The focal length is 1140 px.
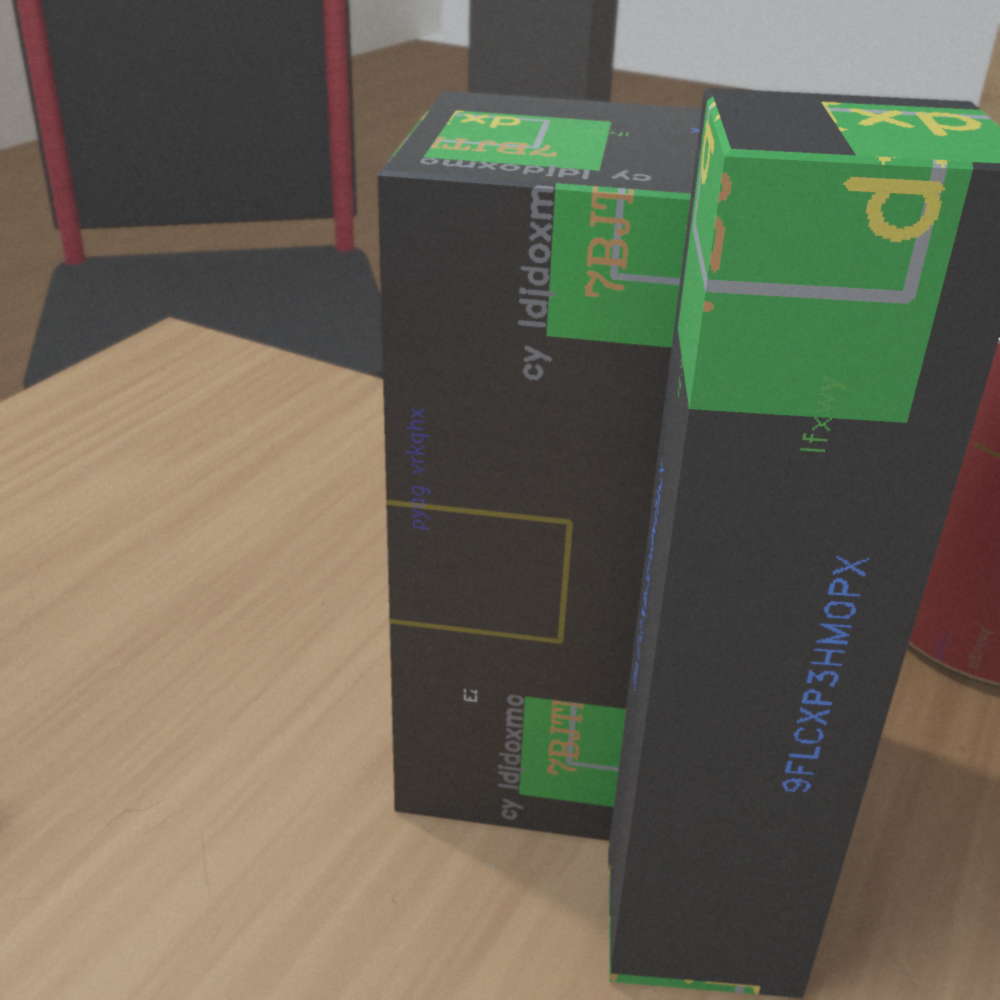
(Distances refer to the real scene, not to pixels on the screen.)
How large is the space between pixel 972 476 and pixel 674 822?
0.484 feet

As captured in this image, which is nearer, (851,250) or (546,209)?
(851,250)

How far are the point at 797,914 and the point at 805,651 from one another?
7.1cm

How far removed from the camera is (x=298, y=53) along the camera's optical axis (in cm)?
152.4

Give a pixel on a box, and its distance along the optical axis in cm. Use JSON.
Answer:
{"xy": [794, 513], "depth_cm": 18.2}

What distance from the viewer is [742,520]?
0.603 ft

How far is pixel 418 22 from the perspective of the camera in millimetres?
5119

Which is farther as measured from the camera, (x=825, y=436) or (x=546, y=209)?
(x=546, y=209)

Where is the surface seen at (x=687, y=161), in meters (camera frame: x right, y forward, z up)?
(0.035, 0.212, 0.063)

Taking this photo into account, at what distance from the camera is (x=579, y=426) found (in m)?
0.223

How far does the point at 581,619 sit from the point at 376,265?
2.694 metres

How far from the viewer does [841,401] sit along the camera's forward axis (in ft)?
0.561

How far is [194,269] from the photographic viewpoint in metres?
1.596

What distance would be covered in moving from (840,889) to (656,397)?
139 millimetres

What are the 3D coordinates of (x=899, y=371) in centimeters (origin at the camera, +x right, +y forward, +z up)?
(5.9, 16.8, 1.9)

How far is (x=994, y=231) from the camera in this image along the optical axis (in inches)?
6.12

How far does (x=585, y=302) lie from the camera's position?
20.9 cm

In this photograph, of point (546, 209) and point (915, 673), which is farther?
point (915, 673)
